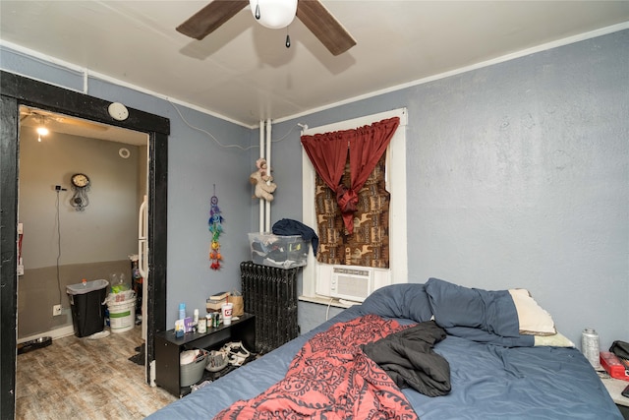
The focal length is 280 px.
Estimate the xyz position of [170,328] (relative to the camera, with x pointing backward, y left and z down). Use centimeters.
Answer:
(-263, 134, 109)

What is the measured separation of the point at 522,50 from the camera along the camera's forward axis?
201 cm

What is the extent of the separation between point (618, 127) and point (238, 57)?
2513 millimetres

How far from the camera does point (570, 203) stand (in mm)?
1862

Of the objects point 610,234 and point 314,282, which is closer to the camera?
point 610,234

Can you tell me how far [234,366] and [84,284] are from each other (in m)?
2.48

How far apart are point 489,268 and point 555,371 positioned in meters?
0.81

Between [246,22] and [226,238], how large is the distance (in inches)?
85.3

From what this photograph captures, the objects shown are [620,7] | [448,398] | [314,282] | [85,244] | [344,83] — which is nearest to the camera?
[448,398]

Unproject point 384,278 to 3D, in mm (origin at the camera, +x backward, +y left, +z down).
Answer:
(-2545, -630, 617)

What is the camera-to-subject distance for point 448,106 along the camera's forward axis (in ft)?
7.54

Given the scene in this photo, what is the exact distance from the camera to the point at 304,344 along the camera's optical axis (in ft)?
5.64

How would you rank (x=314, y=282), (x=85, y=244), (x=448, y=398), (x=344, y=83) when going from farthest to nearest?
(x=85, y=244)
(x=314, y=282)
(x=344, y=83)
(x=448, y=398)

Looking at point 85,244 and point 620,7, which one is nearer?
point 620,7

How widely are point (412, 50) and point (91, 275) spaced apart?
4.58m

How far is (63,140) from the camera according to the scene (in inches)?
143

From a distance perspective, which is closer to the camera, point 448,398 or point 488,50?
point 448,398

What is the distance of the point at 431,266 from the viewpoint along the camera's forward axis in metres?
2.33

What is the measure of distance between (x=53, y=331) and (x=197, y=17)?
4121 millimetres

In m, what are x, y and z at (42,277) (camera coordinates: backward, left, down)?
(-3.42, 3.27, 0.82)

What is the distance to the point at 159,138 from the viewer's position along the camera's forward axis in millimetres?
2572

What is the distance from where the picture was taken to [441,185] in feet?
7.59

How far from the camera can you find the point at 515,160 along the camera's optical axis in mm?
2041
